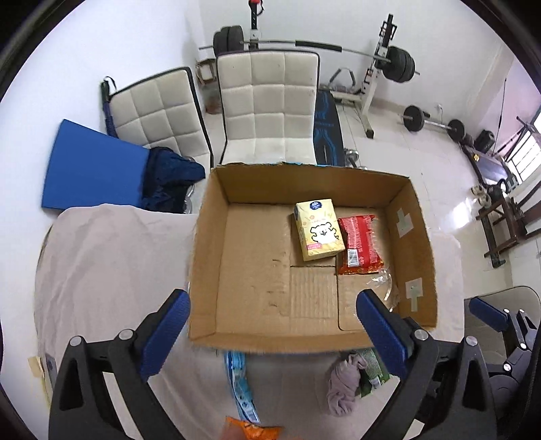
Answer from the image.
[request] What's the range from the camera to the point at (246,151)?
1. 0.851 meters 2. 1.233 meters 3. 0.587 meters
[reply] 1
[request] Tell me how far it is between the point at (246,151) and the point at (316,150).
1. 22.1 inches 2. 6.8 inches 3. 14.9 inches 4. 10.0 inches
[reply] 1
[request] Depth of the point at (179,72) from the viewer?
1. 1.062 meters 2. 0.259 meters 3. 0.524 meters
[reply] 3
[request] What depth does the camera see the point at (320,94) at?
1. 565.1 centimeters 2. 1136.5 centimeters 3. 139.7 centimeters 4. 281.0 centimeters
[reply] 3
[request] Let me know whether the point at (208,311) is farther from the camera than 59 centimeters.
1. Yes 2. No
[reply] 2
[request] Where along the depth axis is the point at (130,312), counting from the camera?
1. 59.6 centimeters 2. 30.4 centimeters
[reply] 2
